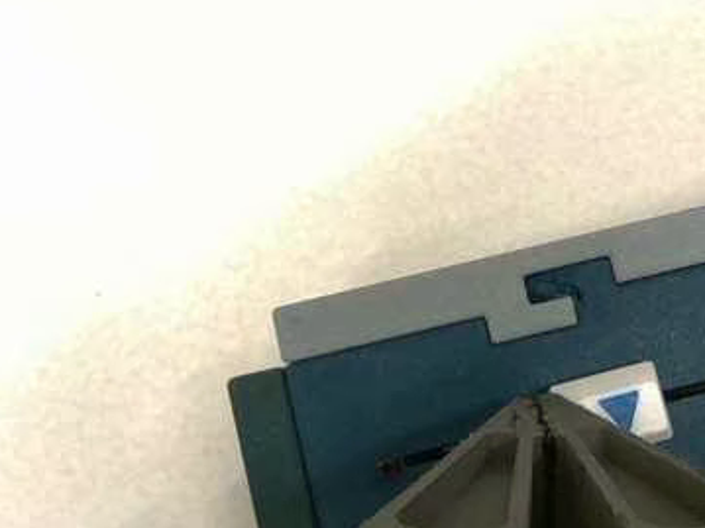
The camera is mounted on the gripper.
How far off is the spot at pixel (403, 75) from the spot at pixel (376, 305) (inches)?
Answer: They're about 4.5 inches apart.
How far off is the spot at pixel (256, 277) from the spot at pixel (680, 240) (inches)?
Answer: They're about 5.1 inches apart.
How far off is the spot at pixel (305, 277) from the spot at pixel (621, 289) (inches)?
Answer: They're about 4.5 inches apart.
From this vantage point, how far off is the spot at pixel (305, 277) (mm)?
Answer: 245 millimeters.
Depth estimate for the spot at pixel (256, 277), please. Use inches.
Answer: Roughly 9.7 inches from the viewpoint.
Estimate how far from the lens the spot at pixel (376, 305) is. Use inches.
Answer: Roughly 6.1 inches.
